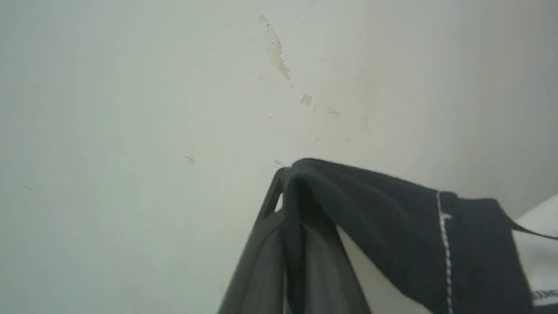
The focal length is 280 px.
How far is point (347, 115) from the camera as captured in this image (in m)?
0.408

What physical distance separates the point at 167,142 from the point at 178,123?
0.096 ft

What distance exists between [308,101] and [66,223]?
358 millimetres

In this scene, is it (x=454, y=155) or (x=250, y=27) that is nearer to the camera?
(x=250, y=27)

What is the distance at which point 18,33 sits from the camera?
12.48 inches

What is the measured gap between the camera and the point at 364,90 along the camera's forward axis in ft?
1.319

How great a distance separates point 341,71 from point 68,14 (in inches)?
13.42

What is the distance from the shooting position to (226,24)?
34.9 centimetres

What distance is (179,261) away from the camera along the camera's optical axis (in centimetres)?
42.7

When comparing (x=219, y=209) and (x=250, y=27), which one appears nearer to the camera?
(x=250, y=27)

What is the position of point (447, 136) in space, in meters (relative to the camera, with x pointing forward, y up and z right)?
(0.446, 0.033, 0.283)

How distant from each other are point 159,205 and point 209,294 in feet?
0.528

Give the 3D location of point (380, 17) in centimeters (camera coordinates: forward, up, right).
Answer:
(37.5, 20.0, 14.5)

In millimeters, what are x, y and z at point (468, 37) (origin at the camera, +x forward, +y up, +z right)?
(406, 191, 303)

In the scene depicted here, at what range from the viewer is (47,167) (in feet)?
1.190

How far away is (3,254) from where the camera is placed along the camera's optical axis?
0.383 metres

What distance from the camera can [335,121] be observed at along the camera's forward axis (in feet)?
1.338

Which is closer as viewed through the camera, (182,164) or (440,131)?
(182,164)

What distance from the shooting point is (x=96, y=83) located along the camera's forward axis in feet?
1.132

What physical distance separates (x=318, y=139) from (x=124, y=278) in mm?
337

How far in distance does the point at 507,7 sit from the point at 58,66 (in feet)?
2.157
